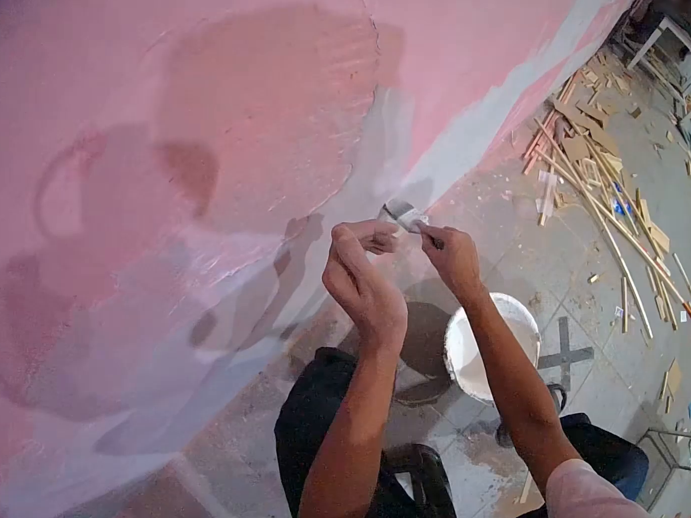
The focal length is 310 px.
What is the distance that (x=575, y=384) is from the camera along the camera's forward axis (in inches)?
33.32

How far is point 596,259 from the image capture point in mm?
986

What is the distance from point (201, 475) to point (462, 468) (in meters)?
0.898

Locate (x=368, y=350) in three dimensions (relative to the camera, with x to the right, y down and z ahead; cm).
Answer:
(2.2, 9.3, 30.1)

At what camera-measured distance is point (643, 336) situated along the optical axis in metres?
0.843

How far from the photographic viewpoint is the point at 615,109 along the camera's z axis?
1.229 meters

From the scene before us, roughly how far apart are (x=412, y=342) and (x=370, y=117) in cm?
78.5

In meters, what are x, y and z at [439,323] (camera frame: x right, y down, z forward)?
(0.301, 0.207, 0.935)

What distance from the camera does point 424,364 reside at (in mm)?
907

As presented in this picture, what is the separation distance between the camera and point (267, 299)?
49.2cm

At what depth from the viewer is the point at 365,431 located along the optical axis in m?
0.289

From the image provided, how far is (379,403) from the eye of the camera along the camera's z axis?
11.67 inches

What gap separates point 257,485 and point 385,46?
3.950 feet

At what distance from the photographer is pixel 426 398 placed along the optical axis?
0.879 meters

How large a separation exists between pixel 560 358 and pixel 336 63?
46.23 inches

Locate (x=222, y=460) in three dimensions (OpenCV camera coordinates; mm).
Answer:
(-444, 681, 822)
